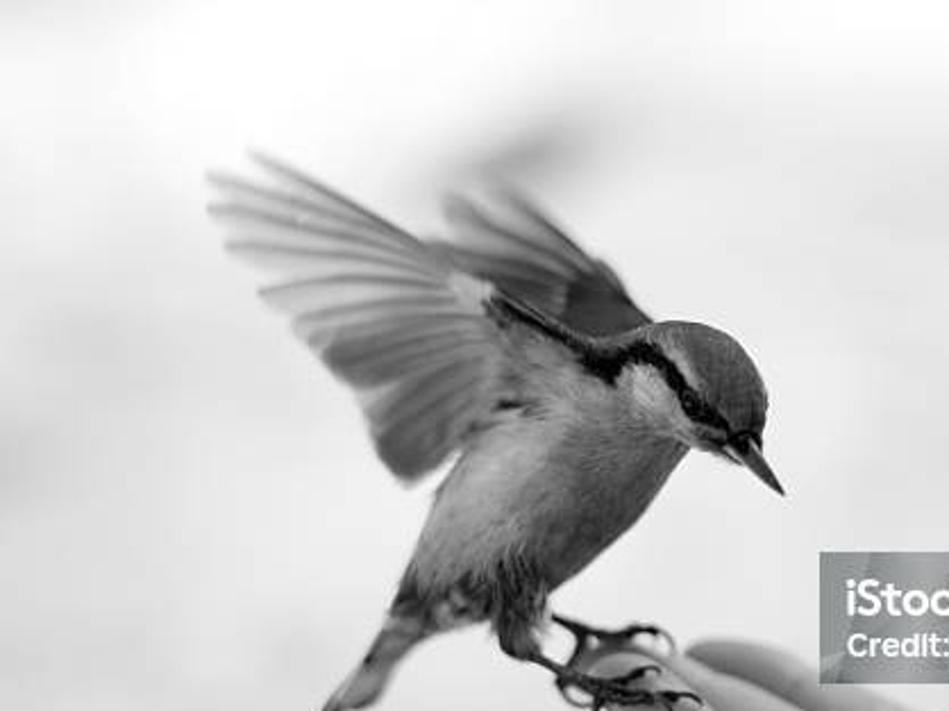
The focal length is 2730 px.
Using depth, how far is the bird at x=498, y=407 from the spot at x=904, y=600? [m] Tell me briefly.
Roughly 0.111m in a straight line.
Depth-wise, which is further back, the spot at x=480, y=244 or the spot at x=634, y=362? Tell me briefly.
The spot at x=480, y=244, by depth.
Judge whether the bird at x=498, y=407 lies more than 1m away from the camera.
No.
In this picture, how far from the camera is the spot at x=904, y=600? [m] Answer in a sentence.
The depth is 0.672m.
